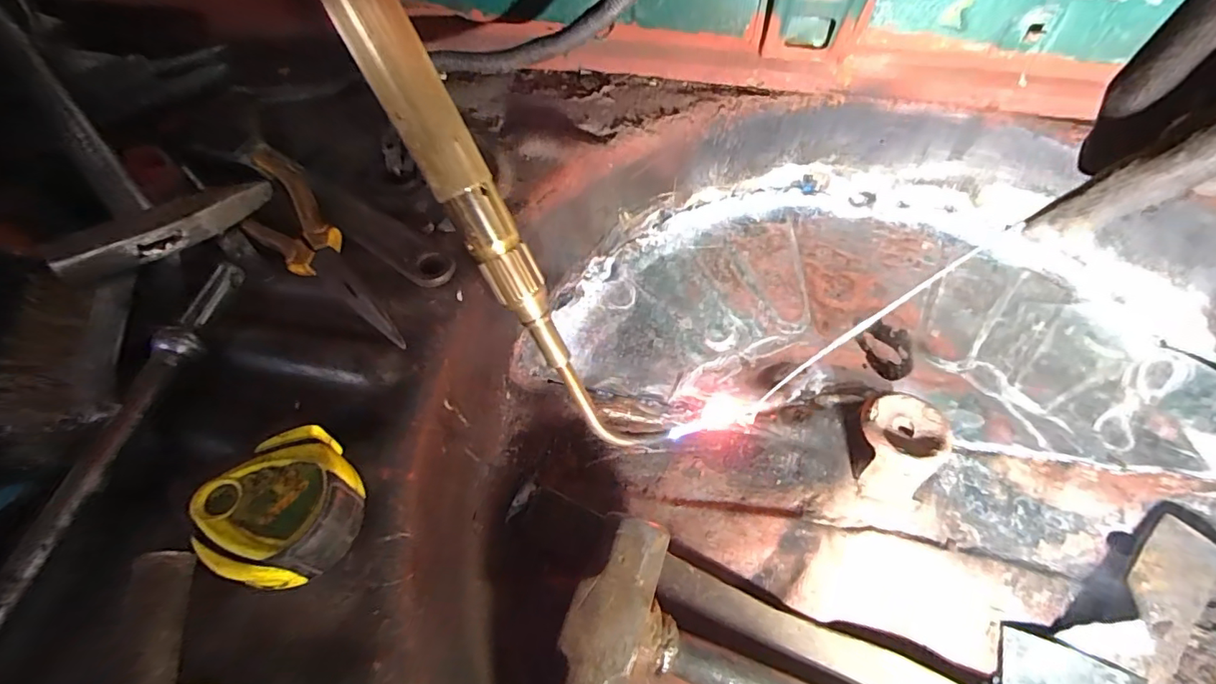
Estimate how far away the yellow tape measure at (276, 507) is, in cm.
24.9
